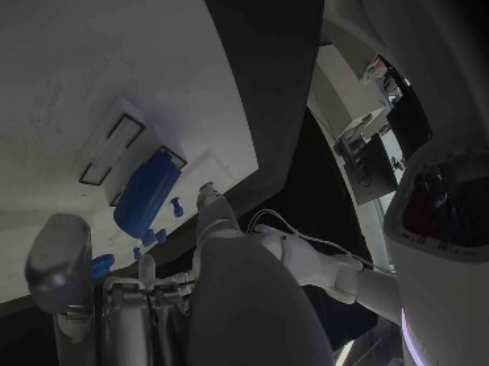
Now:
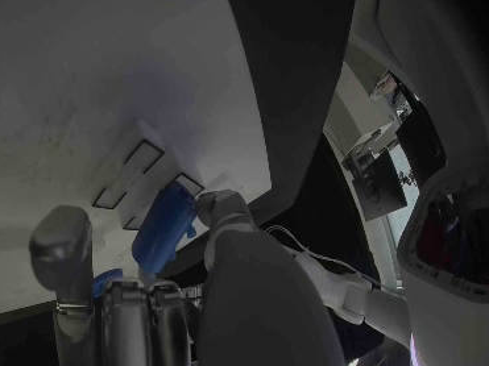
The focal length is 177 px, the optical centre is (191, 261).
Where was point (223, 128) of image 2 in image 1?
[202, 104]
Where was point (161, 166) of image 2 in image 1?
[143, 140]
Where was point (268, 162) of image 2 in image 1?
[252, 140]
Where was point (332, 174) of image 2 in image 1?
[323, 159]
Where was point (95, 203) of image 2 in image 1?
[82, 179]
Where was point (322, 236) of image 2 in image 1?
[313, 220]
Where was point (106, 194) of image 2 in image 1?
[92, 170]
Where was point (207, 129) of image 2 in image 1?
[187, 105]
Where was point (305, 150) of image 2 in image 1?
[289, 129]
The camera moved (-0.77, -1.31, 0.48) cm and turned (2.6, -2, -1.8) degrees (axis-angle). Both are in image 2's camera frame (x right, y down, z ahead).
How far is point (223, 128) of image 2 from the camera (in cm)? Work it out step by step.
Match in image 1: (202, 104)
Lens distortion: too large to triangulate
Depth by eye ≈ 11.9 cm
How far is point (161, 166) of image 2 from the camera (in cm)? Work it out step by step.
Match in image 1: (143, 140)
Lens distortion: too large to triangulate
Depth by eye ≈ 11.0 cm
